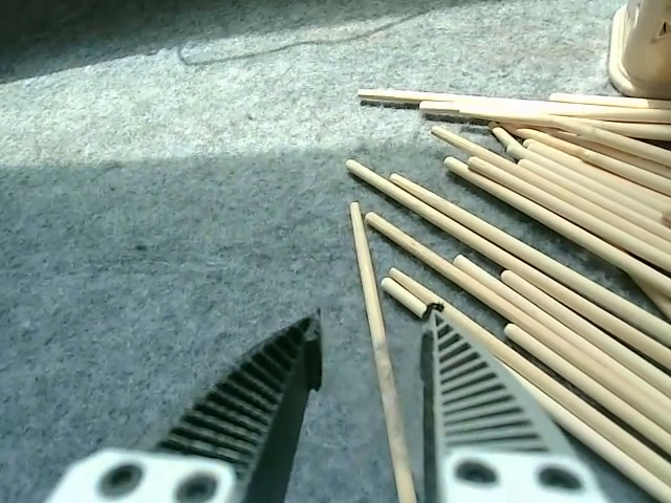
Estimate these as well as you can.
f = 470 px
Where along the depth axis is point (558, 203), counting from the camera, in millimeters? 189mm
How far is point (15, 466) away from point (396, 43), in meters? 0.276m
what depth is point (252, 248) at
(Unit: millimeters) 218mm
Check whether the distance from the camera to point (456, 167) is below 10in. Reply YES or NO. YES
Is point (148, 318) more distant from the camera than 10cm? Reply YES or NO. YES
